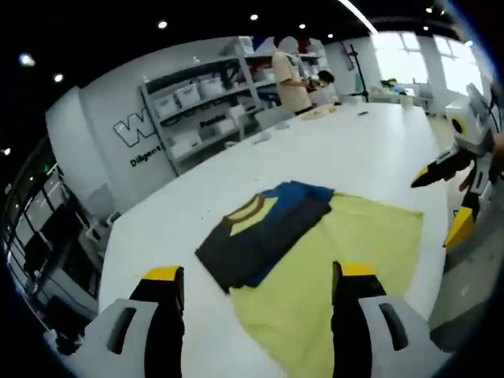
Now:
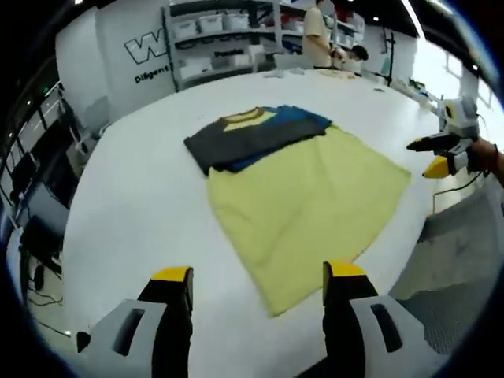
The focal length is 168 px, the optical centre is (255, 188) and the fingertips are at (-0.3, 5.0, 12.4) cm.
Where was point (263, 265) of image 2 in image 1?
[302, 366]
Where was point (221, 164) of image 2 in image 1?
[239, 281]
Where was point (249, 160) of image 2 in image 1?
[265, 268]
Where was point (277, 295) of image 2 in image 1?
out of view
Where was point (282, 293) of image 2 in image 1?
out of view
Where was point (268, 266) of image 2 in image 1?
[307, 366]
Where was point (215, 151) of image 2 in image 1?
[230, 265]
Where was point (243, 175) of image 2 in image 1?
[264, 288]
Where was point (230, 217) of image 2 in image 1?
[264, 334]
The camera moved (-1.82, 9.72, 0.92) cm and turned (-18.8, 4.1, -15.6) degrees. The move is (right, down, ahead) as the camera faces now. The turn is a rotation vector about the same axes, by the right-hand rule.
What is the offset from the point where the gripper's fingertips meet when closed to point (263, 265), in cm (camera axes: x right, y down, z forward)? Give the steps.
Same point in image 1: (302, 366)
Lens distortion: too large to triangulate
Depth by eye ~ 17.5 cm
Right of the camera ~ 0.9 cm
Down from the camera ~ 8.7 cm
From the fingertips = (right, down, depth) - fingertips = (0.9, 8.7, 17.5) - (-0.3, 5.0, 12.4) = (1.2, 3.7, 5.1) cm
Between the fingers? no
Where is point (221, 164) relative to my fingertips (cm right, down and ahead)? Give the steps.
Same point in image 1: (239, 281)
Lens distortion: too large to triangulate
Depth by eye ~ 28.2 cm
Right of the camera ~ -5.8 cm
Down from the camera ~ -4.2 cm
From the fingertips = (right, down, depth) - fingertips = (-5.8, -4.2, 28.2) - (-0.3, 5.0, 12.4) = (-5.5, -9.2, 15.8) cm
Between the fingers? no
